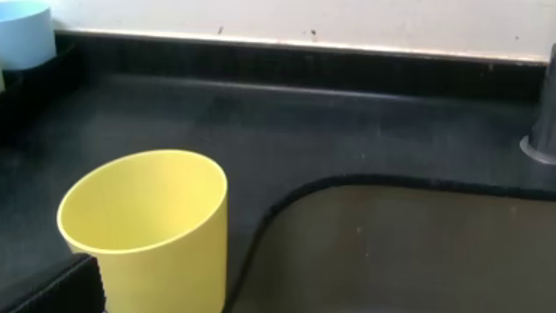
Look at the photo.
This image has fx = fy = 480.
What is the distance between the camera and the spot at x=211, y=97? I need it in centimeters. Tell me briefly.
50.9 cm or so.
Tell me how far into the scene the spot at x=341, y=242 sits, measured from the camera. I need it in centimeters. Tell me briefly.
34.9 cm from the camera.
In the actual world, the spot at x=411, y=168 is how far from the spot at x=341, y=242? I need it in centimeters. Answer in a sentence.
I'd say 8.8 cm.
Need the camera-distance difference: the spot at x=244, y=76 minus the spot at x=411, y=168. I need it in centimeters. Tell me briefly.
Estimated 13.7 cm.
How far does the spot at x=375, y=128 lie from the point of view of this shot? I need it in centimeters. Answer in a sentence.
I'd say 44.0 cm.
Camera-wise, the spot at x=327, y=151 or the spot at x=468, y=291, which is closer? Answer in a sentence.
The spot at x=468, y=291 sits closer.
